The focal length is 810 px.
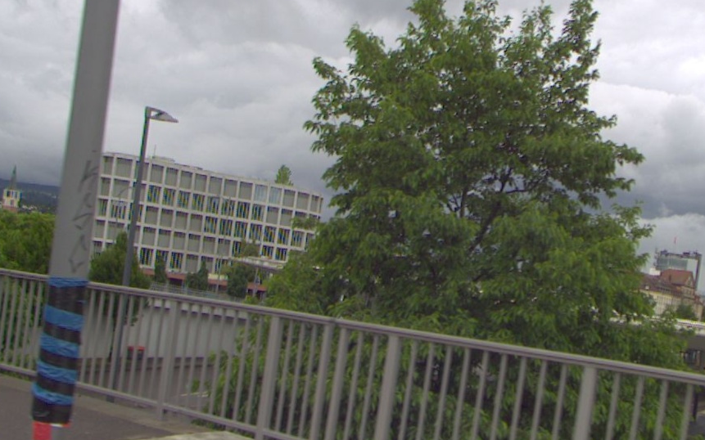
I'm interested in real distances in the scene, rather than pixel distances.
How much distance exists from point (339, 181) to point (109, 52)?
7312 mm

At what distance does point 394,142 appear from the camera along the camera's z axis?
10160mm

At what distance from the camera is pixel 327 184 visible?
429 inches

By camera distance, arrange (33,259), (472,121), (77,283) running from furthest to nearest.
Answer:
1. (33,259)
2. (472,121)
3. (77,283)

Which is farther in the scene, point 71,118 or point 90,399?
point 90,399

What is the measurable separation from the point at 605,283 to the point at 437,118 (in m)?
3.02

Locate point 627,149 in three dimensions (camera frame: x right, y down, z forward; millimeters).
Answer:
(3430, -848, 9883)

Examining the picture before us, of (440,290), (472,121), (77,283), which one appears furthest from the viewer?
(472,121)

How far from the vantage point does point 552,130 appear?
36.8 ft

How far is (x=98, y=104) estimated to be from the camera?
3469mm

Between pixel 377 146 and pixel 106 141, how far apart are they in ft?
24.0

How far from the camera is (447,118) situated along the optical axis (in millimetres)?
10651

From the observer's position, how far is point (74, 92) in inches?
135

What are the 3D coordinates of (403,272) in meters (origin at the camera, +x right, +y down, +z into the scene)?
(0.77, 0.75, 11.77)

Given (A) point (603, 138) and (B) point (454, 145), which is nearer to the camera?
(A) point (603, 138)

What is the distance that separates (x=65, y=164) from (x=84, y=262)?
393mm

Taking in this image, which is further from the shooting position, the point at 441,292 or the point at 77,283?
the point at 441,292

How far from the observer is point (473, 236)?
9.63 m

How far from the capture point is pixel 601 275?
8.86 m

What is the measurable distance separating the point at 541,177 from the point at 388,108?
301 cm

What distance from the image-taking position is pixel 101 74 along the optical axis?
3458 millimetres

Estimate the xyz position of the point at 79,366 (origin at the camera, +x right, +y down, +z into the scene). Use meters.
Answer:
(-1.15, 0.61, 3.49)

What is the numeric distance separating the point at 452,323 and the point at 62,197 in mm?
8044
